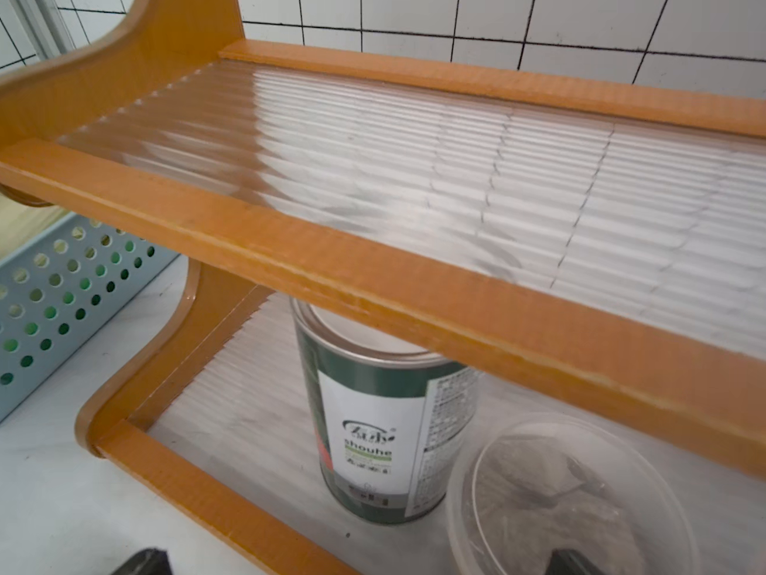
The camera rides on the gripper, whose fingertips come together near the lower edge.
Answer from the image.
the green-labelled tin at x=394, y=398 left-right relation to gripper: right
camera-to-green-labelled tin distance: 12 cm
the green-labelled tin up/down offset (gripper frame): up: 2 cm
